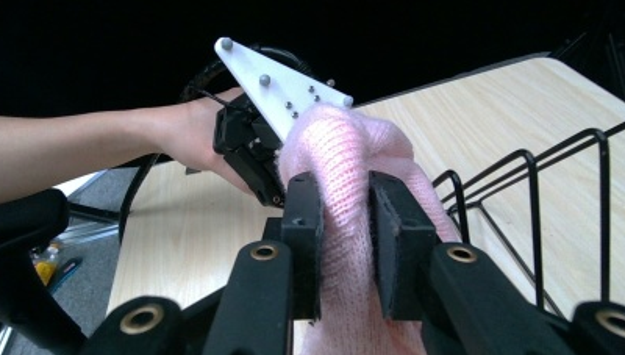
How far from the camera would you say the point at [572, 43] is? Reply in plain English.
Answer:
Roughly 44.4 inches.
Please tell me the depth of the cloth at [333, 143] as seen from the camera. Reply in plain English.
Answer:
The cloth at [333, 143] sits about 4.2 inches away.
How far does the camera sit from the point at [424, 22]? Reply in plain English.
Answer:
Looks like 42.1 inches.
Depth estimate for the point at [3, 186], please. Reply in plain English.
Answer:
12.0 inches from the camera.
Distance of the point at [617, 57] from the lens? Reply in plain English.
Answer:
Its depth is about 42.6 inches.
